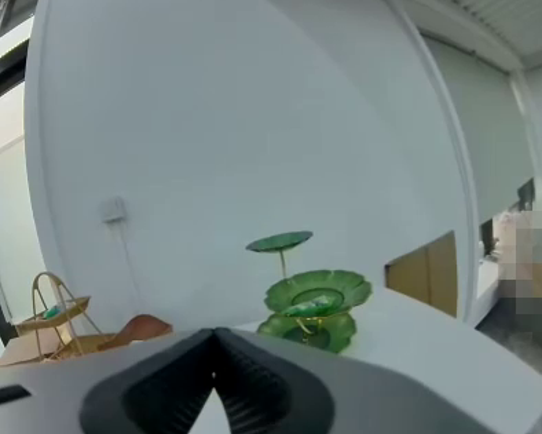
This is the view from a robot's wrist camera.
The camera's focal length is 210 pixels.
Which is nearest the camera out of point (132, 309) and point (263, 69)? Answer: The closer one is point (132, 309).
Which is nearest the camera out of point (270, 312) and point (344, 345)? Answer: The closer one is point (344, 345).
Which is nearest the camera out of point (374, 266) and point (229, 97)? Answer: The closer one is point (229, 97).
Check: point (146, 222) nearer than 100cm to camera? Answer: Yes.
